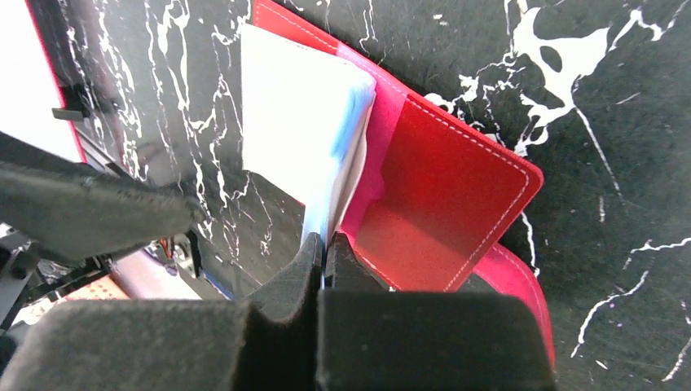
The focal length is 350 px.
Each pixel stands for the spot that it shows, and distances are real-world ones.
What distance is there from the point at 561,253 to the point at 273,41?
0.157m

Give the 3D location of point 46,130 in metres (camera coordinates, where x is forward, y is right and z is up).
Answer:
(0.435, -0.374, 0.085)

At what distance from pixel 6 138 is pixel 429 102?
0.150 m

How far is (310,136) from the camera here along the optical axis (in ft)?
0.561

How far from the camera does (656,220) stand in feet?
0.373

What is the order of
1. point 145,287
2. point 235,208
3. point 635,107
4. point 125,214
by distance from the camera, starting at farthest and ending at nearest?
point 145,287 > point 235,208 > point 125,214 > point 635,107

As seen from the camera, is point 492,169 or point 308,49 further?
point 308,49

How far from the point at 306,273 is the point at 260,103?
121 millimetres

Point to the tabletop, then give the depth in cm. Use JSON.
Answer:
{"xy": [619, 98], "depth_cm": 10.7}

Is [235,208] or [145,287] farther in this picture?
[145,287]

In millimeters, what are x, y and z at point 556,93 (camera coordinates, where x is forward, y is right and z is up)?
(117, 70, 35)

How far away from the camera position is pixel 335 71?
150mm

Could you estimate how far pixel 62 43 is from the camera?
39.3 cm

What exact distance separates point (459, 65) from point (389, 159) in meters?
0.045

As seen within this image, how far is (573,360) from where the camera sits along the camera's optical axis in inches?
6.01

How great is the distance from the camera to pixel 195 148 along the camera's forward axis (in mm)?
293

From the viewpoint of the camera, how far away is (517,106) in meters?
0.126

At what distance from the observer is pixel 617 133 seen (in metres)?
0.111
